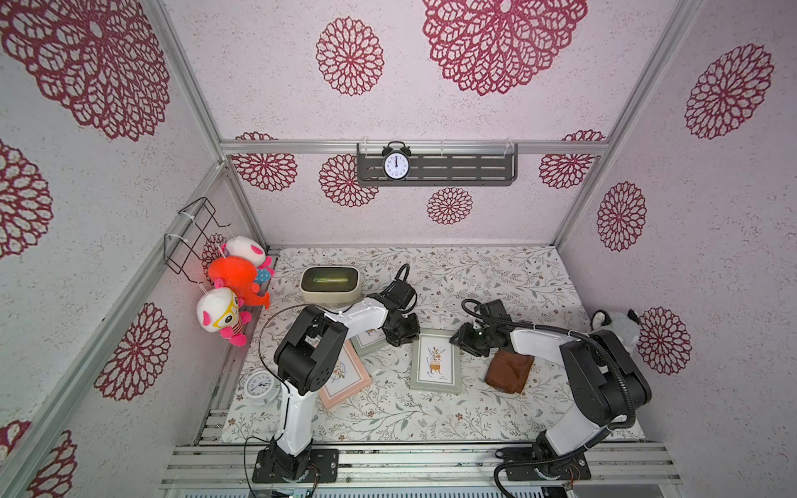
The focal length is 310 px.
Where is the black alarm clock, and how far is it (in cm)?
(396, 163), 91.3 cm
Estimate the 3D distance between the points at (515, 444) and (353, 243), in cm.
88.0
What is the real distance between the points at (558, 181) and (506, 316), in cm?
58.8
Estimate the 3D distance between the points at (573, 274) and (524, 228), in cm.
24.9
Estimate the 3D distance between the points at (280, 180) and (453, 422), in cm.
92.9
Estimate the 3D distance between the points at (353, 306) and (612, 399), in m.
0.476
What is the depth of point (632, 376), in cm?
48.7
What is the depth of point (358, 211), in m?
1.156
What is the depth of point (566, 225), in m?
1.182
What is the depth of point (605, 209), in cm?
100.5
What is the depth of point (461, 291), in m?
1.102
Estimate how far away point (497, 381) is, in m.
0.877
